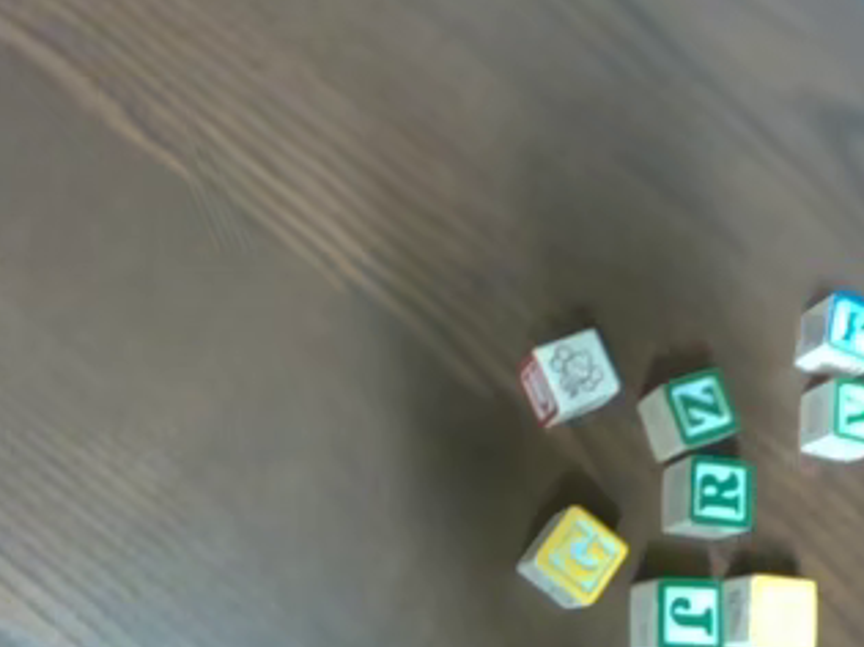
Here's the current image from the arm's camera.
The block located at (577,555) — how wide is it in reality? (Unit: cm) 3.4
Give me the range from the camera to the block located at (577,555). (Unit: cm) 35.9
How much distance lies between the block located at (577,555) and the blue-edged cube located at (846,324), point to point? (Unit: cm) 17.6
